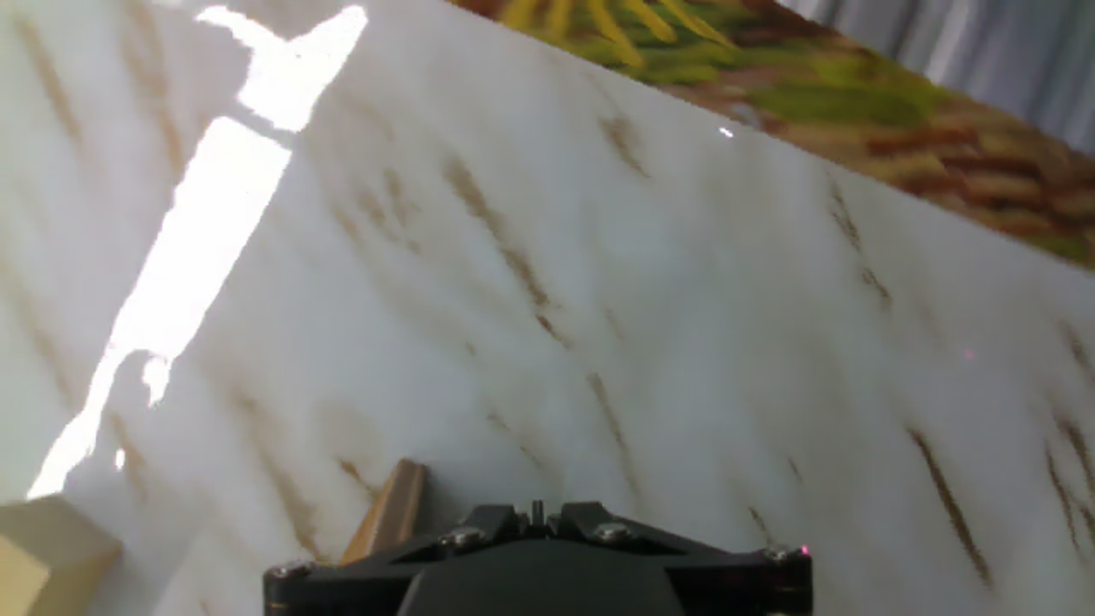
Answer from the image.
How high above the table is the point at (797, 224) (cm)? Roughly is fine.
It's 0cm up.

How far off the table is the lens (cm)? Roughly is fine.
The camera is at 45cm.

